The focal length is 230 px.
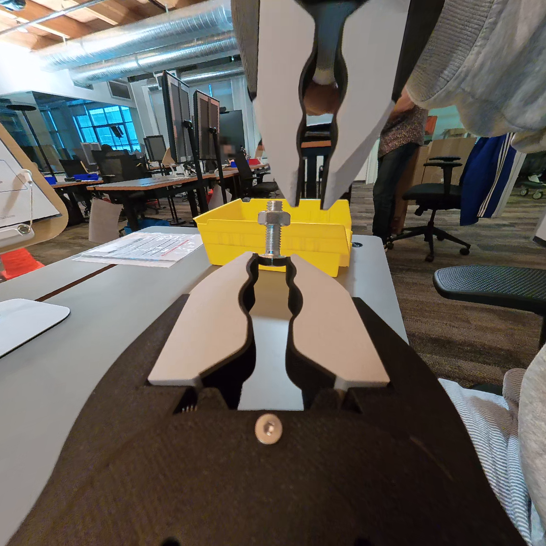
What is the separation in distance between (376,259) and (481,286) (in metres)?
0.193

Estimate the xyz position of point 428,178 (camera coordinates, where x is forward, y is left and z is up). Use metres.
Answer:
(3.383, -2.295, 1.392)

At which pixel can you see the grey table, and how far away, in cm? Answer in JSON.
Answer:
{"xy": [88, 310], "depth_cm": 36.9}

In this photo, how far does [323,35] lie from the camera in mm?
121

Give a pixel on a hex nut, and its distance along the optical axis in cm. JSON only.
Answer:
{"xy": [273, 219], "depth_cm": 13.0}

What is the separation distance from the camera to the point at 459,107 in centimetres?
22.4

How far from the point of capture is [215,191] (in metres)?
3.295

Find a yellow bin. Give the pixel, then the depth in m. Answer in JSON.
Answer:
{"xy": [236, 233], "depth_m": 0.426}

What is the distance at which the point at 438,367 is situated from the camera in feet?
3.571

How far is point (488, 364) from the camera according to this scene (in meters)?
1.089

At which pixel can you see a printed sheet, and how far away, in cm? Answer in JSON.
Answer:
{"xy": [138, 249], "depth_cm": 60.4}

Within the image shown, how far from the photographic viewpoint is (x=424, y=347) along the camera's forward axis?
3.926 feet

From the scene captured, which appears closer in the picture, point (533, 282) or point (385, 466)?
point (385, 466)

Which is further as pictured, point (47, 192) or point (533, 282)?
point (47, 192)

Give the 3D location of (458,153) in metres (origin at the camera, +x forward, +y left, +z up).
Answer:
(3.167, -2.569, 1.645)

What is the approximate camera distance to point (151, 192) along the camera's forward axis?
7.347 feet

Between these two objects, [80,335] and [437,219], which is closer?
[80,335]

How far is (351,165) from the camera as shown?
11.5 cm

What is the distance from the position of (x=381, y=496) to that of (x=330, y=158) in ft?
0.393

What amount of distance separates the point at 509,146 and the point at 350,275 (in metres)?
1.959

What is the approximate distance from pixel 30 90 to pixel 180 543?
8254mm
